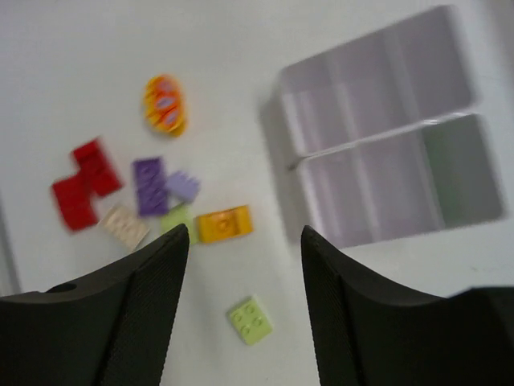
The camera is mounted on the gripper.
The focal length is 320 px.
Jaw opening for the yellow lego at (x=230, y=223)?
I'd put it at 3.0 cm.
Jaw opening for the glossy square green lego at (x=249, y=319)?
I'd put it at 3.5 cm.
Jaw opening for the purple brick at (x=148, y=170)?
I'd put it at 3.0 cm.
From this vantage point, how far off is the yellow lego at (x=230, y=223)?
Around 35.1 cm.
